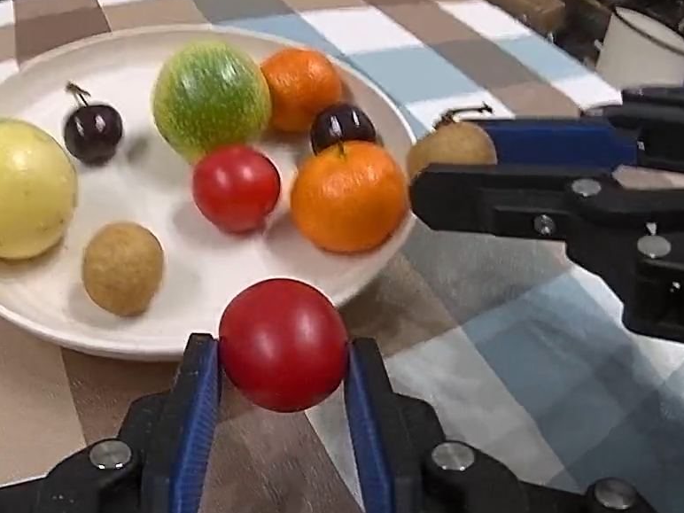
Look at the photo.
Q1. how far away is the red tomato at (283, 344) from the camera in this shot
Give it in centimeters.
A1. About 10.9 centimeters from the camera.

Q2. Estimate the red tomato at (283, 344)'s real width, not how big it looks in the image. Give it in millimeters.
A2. Around 28 millimeters across.

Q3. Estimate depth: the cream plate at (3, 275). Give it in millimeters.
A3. About 172 millimeters from the camera.

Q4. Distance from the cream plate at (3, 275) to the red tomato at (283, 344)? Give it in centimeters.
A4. Just about 11.6 centimeters.

